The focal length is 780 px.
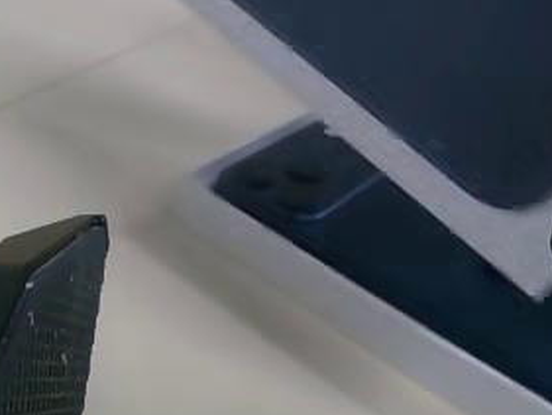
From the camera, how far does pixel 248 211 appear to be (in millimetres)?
262

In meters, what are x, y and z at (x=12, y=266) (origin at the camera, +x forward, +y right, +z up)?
(0.077, -0.026, -0.006)

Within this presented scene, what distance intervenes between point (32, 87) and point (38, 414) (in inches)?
11.59

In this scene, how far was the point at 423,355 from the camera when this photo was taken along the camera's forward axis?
0.23m

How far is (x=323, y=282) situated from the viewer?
25.0 cm

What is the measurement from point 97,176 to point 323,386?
126 millimetres

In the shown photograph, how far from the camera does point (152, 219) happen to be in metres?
0.29

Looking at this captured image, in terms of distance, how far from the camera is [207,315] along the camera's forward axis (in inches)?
9.97

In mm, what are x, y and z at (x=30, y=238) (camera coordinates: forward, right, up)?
(89, -28, -4)

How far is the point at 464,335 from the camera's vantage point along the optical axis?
22.9 cm

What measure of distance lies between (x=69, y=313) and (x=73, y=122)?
0.25m

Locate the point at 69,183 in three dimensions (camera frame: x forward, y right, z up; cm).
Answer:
(29.5, -7.9, 0.9)

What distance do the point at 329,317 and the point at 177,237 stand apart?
6.4cm

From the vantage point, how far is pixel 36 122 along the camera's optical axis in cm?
32.4

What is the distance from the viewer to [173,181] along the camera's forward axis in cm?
30.7

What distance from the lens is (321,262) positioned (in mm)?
247
